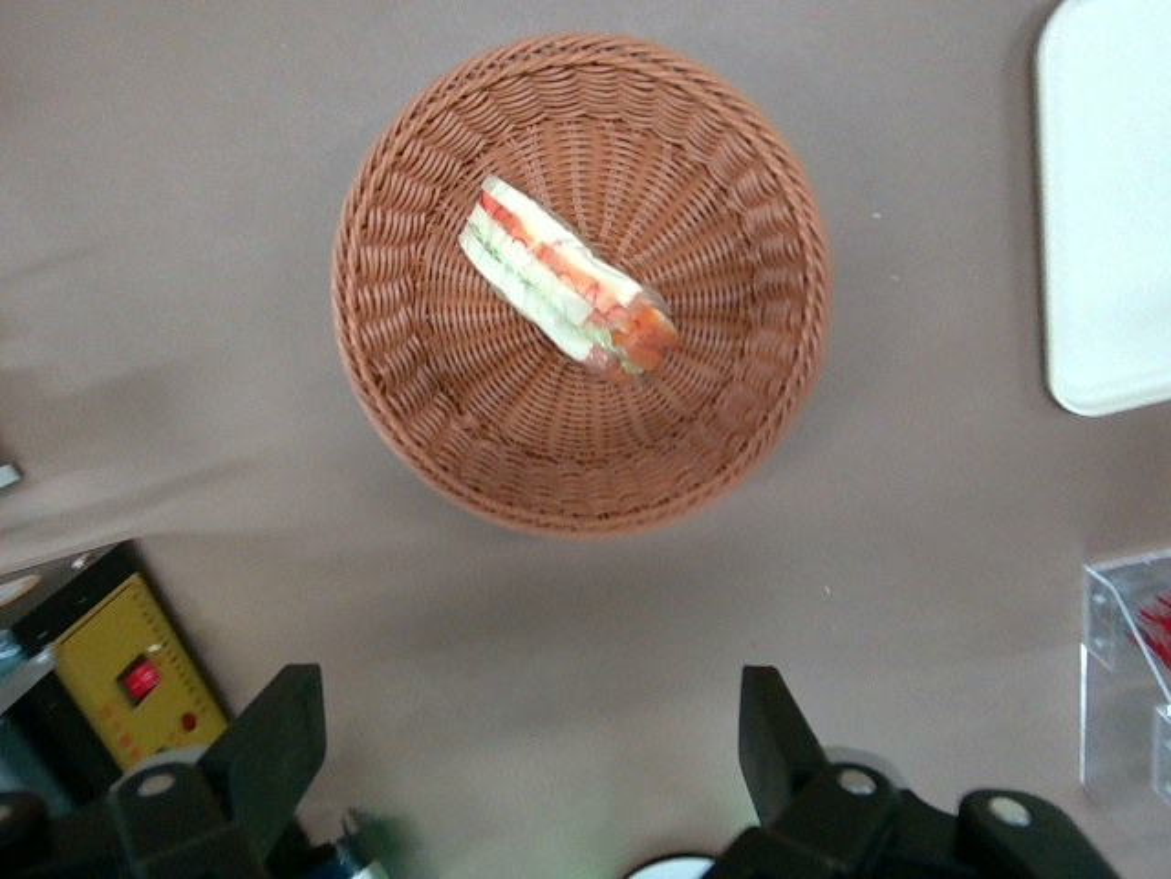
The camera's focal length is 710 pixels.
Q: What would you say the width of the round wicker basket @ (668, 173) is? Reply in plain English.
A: I'd say 28.8cm.
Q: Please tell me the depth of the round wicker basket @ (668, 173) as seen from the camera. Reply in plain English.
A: 43.2cm.
